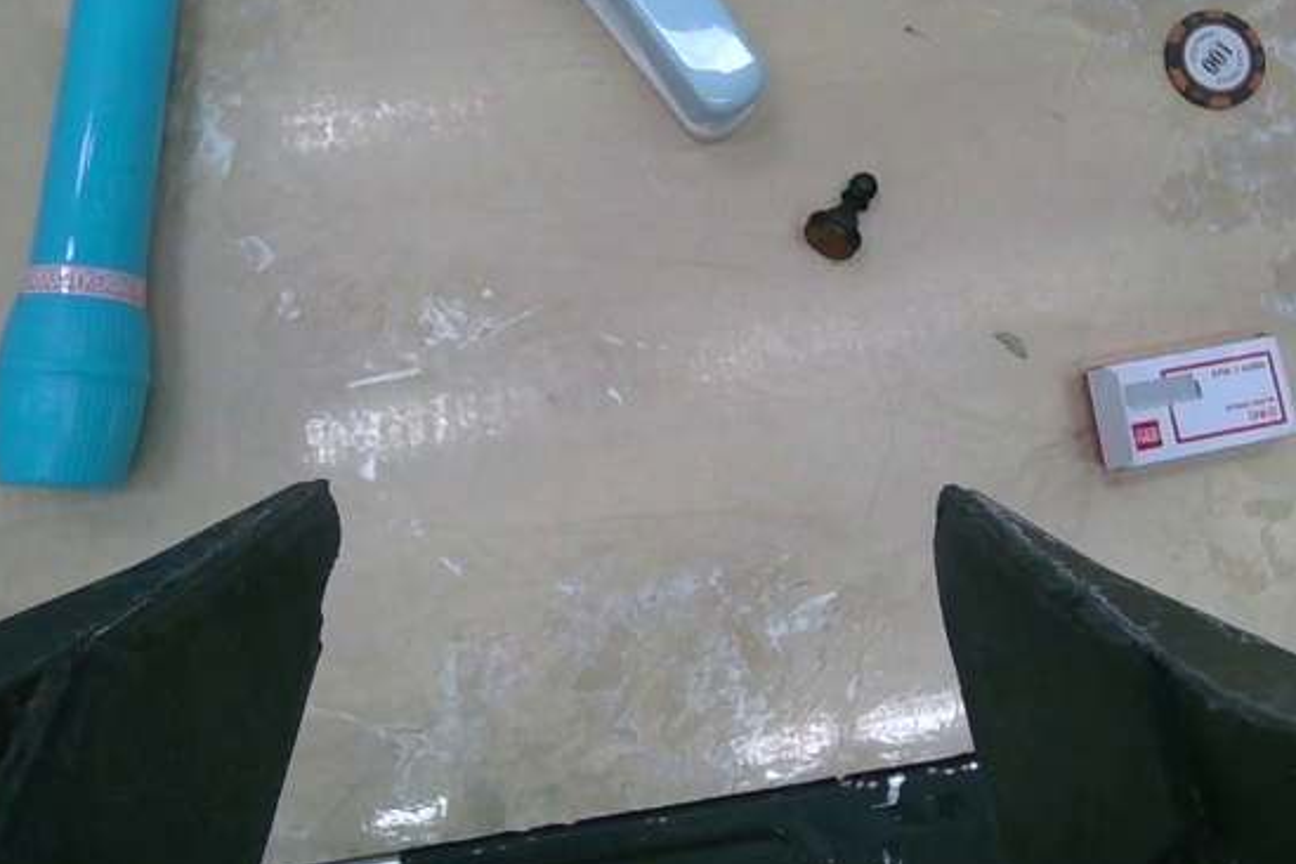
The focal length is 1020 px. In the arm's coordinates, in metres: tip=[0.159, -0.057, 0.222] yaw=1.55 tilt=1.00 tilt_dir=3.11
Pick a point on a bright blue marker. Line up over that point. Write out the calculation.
Bright blue marker: at (97, 166)
Where the gripper would land: (642, 502)
Error right in the image: about -0.180 m
Error up in the image: about 0.107 m
Image right, in the arm's axes = (cos(yaw), sin(yaw)) = (cos(1.55), sin(1.55)) = (0.021, 1.000)
Image up, in the arm's axes = (-sin(yaw), cos(yaw)) = (-1.000, 0.021)
Move = error right * image right + error up * image up = -0.180 * (0.021, 1.000) + 0.107 * (-1.000, 0.021) = (-0.111, -0.178) m
Goal = tip + move = (0.159, -0.057) + (-0.111, -0.178) = (0.048, -0.235) m
Length of the move = sqrt((-0.111)^2 + (-0.178)^2) = 0.210 m
Lined up to begin with (within 0.02 m)? 0.210 >= 0.02, so no
